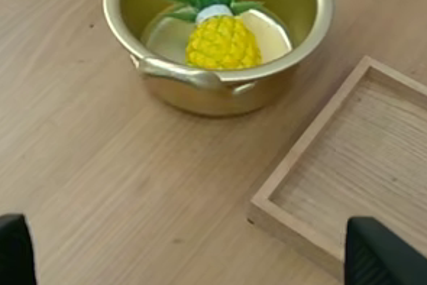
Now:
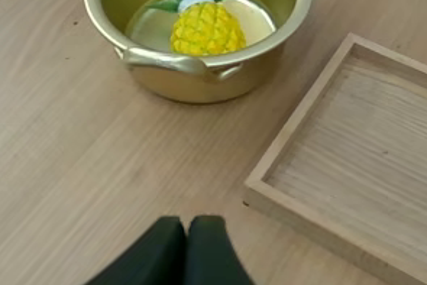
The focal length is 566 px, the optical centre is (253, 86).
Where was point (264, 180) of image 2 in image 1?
[270, 199]
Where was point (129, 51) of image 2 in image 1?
[145, 60]
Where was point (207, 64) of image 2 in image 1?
[222, 79]
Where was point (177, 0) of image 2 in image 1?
[195, 11]
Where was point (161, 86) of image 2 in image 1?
[173, 96]
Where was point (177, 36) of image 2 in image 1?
[193, 48]
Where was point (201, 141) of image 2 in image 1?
[210, 154]
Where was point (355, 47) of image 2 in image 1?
[370, 70]
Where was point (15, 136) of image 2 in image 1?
[24, 136]
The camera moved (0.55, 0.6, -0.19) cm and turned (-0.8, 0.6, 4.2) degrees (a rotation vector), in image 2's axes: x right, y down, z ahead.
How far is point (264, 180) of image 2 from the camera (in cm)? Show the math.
In image 1: (270, 199)
Lens distortion: small
Without the rotation = (270, 199) rotated by (0.8, -0.6, -4.2) degrees = (272, 189)
Shift in y = 189 − 180 = 9 px, too small to triangulate
Depth by eye ≈ 37.1 cm
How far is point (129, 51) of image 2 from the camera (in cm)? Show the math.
In image 1: (145, 60)
Lens distortion: small
Without the rotation = (145, 60) rotated by (0.8, -0.6, -4.2) degrees = (137, 60)
Shift in y = 60 − 51 = 9 px, too small to triangulate
Depth by eye ≈ 33.7 cm
